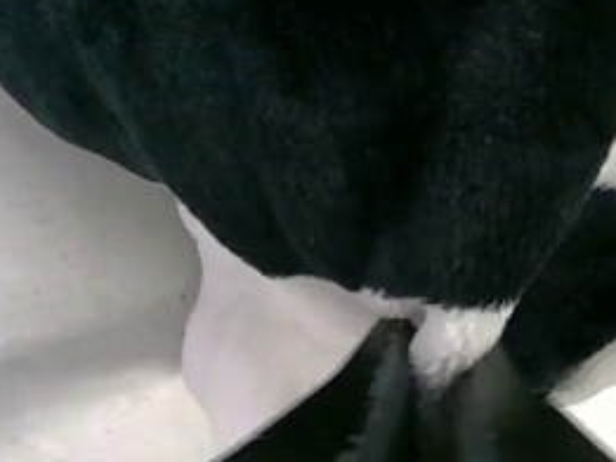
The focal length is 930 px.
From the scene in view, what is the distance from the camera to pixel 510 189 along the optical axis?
0.351ft

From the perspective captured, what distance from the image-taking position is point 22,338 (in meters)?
0.201

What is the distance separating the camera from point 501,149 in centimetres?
10.6

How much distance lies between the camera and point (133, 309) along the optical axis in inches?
8.42

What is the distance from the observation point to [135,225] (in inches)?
8.35

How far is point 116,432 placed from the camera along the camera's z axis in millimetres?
214

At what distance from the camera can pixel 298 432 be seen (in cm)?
9.3

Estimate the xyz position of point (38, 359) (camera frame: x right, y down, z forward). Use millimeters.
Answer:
(-55, 26, 203)

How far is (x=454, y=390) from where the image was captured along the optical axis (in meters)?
0.106

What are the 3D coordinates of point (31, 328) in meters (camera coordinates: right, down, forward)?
(-0.056, 0.020, 0.202)

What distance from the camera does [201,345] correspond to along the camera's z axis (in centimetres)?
21.2

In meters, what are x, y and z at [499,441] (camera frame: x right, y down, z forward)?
(0.018, 0.020, 0.086)
